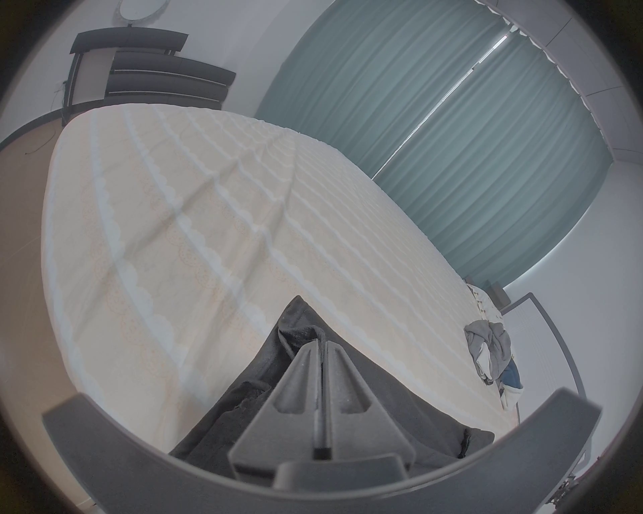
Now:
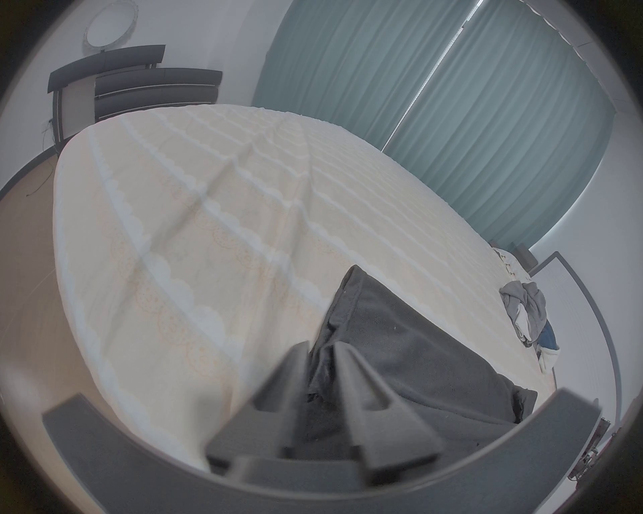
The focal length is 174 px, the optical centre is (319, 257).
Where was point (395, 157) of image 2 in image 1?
[384, 185]
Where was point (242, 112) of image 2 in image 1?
[240, 123]
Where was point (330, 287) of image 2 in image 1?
[275, 314]
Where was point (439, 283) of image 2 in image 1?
[394, 319]
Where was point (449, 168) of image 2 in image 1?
[434, 203]
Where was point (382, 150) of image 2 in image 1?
[372, 177]
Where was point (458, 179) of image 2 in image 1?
[442, 215]
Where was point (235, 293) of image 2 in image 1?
[188, 308]
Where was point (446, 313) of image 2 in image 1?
[395, 349]
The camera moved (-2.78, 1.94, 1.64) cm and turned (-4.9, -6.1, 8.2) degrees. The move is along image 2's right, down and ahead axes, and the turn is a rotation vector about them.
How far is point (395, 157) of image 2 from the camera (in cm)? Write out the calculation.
Match in image 1: (384, 185)
Lens distortion: too large to triangulate
Estimated depth ≈ 130.8 cm
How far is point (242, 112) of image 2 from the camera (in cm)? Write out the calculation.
Match in image 1: (240, 123)
Lens distortion: too large to triangulate
Estimated depth ≈ 40.7 cm
